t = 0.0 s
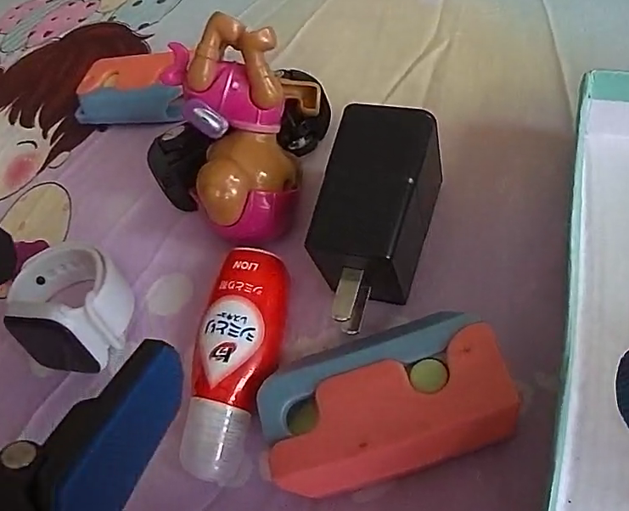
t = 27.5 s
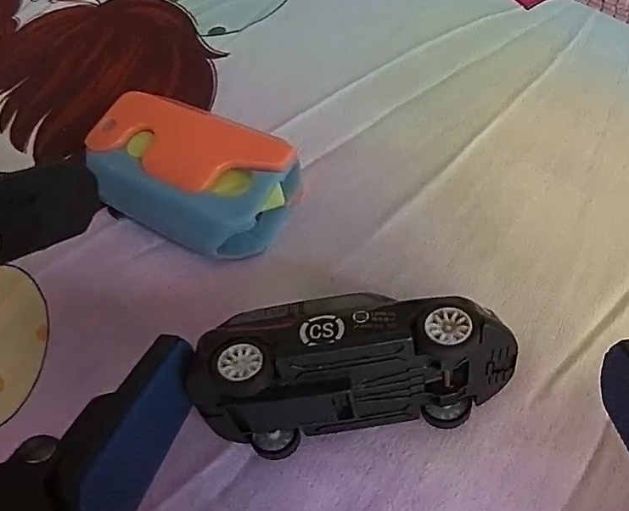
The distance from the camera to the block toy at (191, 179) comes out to 5.7 inches.
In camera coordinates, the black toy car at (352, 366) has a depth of 4.3 inches.
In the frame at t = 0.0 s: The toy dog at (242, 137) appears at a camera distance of 6.8 inches.
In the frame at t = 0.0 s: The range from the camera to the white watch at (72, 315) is 6.4 inches.
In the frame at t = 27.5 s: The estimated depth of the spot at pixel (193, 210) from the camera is 5.6 inches.
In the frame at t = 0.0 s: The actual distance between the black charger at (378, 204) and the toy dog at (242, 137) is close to 2.2 inches.
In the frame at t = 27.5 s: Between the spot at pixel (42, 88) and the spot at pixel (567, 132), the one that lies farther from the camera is the spot at pixel (42, 88).
